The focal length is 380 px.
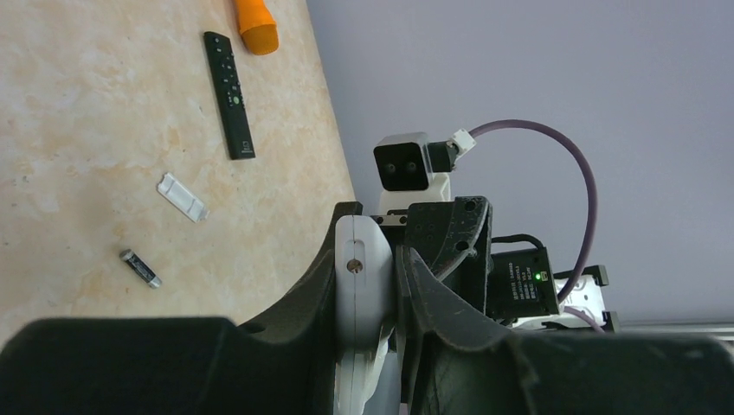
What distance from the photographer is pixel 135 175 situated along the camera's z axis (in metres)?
0.331

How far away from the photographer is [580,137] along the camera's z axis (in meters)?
0.699

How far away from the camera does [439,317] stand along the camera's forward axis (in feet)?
0.282

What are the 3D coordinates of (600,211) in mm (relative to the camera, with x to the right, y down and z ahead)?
(445, 7, 727)

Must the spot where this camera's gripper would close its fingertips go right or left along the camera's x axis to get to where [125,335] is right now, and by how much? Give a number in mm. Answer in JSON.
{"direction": "left", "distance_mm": 22}

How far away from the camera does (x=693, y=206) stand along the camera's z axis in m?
0.680

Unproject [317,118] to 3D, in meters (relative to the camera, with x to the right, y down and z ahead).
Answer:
(-0.104, -0.164, 0.692)

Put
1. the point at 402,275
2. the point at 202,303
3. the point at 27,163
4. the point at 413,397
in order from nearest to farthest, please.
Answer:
the point at 413,397 < the point at 402,275 < the point at 27,163 < the point at 202,303

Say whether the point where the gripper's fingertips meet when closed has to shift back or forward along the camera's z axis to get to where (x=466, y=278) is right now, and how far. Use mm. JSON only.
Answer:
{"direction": "forward", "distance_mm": 85}

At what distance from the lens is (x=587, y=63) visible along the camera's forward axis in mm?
662

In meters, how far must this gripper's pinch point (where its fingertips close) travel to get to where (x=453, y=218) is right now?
0.108

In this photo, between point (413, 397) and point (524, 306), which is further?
point (524, 306)

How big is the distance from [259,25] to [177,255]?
0.312m

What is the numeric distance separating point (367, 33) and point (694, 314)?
2.832 ft

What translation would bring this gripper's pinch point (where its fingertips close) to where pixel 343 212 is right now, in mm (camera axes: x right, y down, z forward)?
(-23, -16, 139)

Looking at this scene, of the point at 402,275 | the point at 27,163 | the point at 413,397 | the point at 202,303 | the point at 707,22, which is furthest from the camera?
the point at 707,22

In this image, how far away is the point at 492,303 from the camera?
301 mm

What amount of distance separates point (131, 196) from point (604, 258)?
2.662ft

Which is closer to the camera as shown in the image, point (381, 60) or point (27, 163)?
point (27, 163)

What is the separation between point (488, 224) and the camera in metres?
0.246

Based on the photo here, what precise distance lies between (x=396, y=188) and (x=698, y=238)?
0.711m

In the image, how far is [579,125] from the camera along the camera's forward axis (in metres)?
0.694

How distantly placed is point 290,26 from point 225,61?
24.5cm

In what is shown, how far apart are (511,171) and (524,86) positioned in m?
0.165

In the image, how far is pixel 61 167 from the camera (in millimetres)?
276

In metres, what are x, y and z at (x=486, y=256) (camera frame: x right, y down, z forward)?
(0.072, 0.031, 0.236)

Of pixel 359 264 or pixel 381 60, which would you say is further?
pixel 381 60
